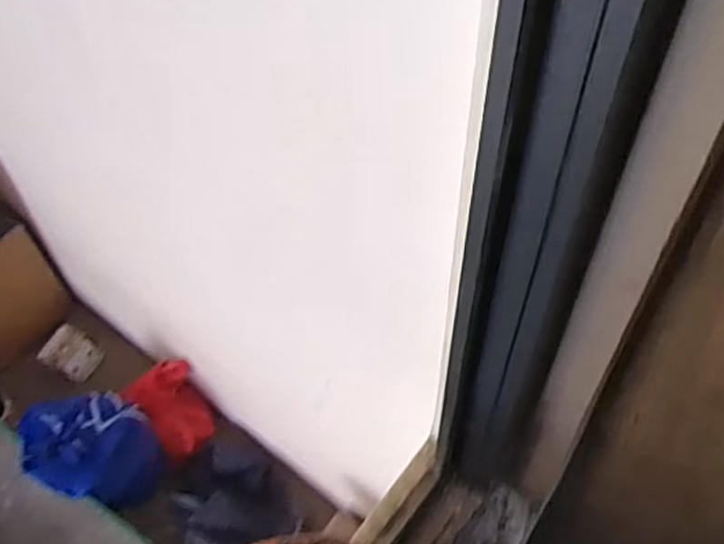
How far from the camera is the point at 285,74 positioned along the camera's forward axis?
1934mm

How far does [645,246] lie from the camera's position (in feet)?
1.50

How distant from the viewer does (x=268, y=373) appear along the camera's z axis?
5.520ft

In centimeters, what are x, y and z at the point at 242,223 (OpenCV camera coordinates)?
(-30.6, -12.4, 185.5)

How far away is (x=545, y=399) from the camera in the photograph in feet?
2.09

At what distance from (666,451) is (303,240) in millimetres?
1315

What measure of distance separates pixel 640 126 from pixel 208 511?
4.244 ft

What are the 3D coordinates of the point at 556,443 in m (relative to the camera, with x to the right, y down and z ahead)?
(0.182, 0.160, 0.669)

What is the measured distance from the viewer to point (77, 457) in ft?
4.52

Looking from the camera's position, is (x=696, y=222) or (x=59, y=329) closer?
(x=696, y=222)

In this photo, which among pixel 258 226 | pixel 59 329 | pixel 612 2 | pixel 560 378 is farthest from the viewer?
pixel 258 226

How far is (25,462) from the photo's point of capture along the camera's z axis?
1.31m

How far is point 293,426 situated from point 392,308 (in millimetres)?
364

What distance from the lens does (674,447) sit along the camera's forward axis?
635 mm

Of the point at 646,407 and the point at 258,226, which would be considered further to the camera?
the point at 258,226

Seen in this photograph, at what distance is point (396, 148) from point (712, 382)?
1.35 meters

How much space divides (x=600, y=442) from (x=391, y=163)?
1.23 meters

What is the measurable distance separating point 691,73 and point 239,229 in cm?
156.3

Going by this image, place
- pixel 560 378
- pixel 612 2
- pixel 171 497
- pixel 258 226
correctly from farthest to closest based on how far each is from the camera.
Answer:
pixel 258 226 > pixel 171 497 > pixel 560 378 > pixel 612 2

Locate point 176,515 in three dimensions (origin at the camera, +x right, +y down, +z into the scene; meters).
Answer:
(-0.372, 0.488, 1.453)

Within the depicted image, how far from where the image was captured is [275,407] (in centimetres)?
163.6

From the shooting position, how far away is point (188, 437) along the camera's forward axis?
1522 millimetres

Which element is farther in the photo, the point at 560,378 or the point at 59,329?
the point at 59,329
